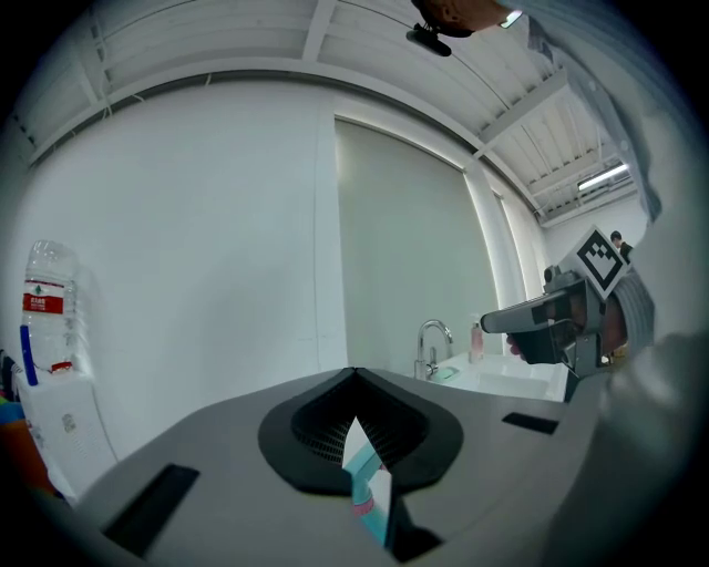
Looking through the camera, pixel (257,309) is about 45.3 cm away.
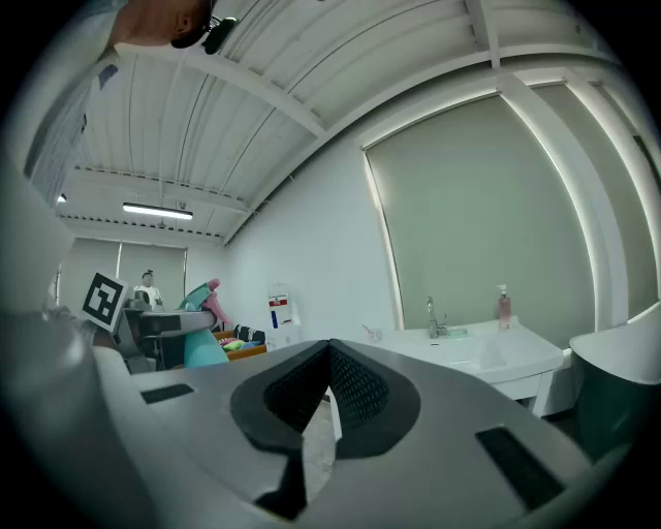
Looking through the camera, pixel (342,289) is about 129.7 cm away.
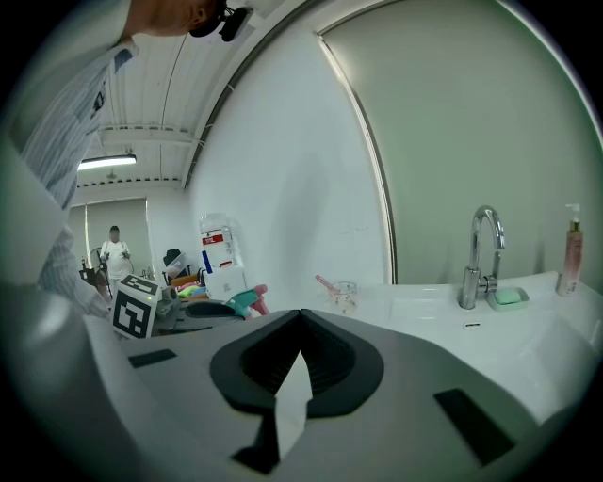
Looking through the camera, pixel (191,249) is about 304.3 cm away.
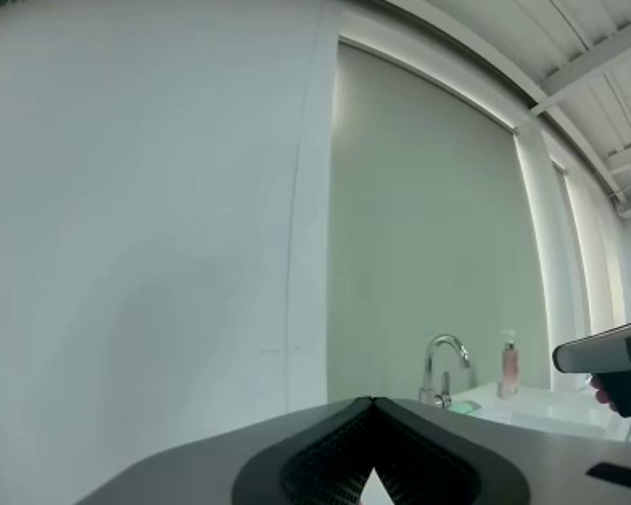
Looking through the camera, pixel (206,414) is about 45.3 cm away.
